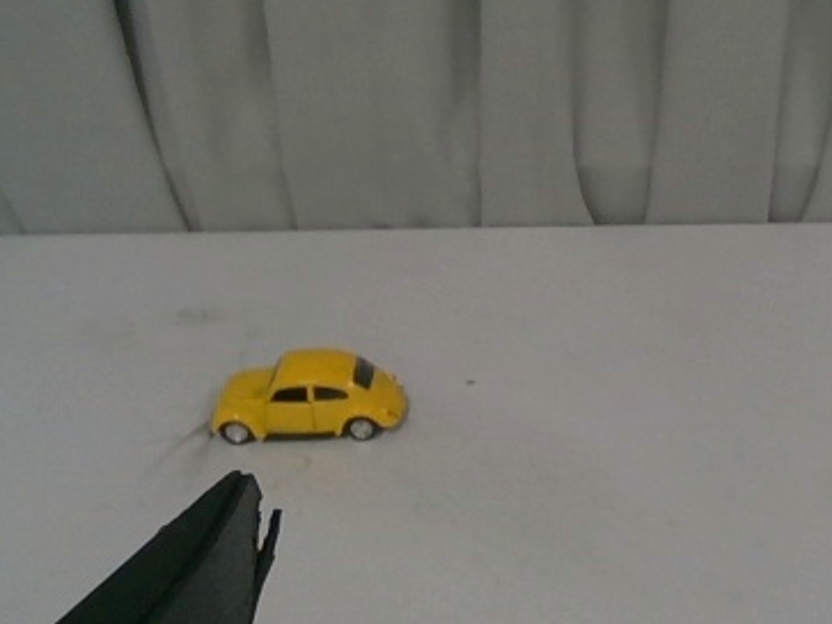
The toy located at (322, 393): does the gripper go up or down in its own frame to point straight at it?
Down.
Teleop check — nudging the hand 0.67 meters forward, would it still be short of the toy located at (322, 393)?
No.
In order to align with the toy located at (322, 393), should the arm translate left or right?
Left.
